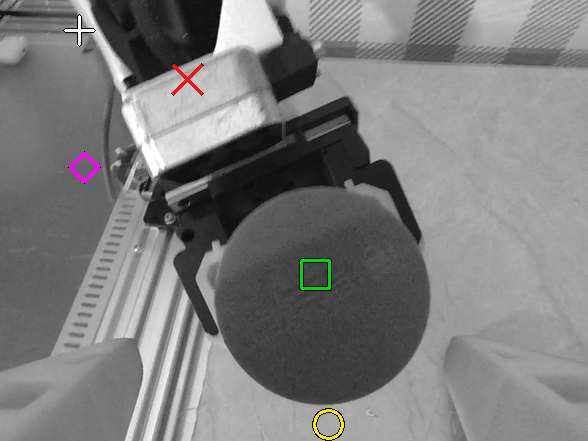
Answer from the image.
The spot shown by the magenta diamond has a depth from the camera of 499 millimeters.
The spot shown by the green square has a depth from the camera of 80 millimeters.
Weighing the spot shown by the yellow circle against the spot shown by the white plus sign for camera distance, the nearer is the spot shown by the yellow circle.
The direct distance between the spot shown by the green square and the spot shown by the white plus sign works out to 799 millimeters.
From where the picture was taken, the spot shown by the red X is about 97 millimeters away.
